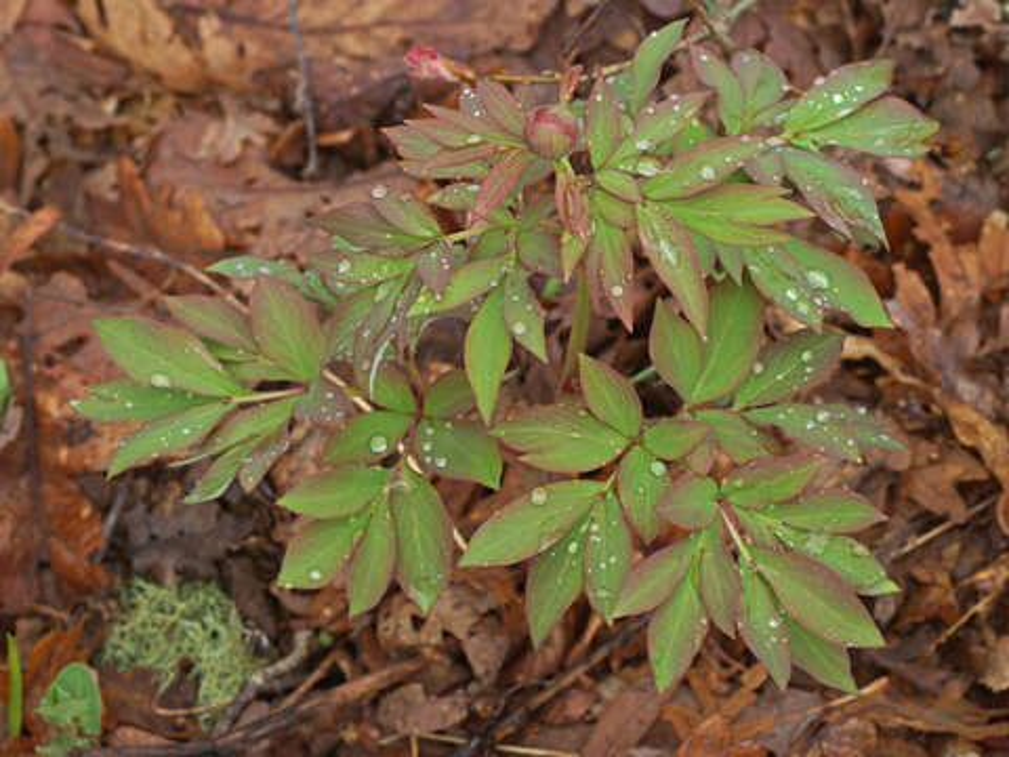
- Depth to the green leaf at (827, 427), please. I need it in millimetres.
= 520
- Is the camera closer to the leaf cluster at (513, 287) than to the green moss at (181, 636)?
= Yep.
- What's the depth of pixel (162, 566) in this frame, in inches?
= 27
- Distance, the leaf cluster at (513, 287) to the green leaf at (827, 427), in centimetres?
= 14
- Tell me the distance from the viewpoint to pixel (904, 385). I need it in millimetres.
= 669
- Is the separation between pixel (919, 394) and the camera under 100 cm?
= Yep.
